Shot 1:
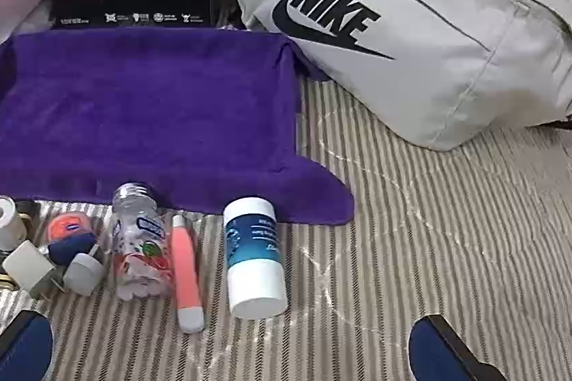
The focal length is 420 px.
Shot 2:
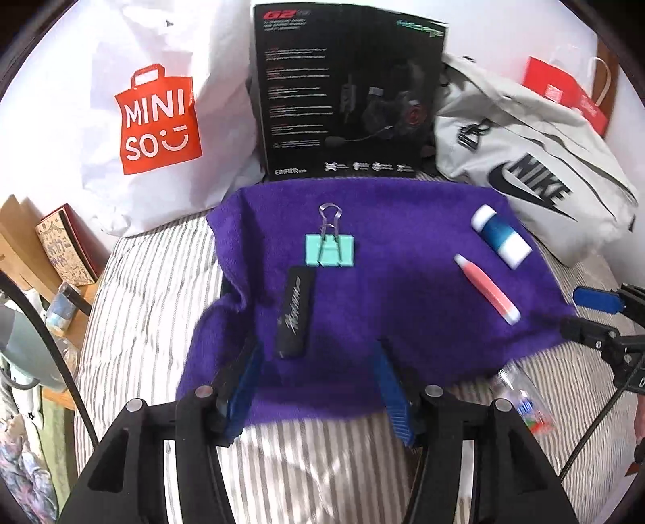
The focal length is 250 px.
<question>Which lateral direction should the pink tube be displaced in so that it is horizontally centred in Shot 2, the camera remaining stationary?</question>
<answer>left</answer>
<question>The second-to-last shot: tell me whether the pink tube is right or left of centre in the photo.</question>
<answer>left</answer>
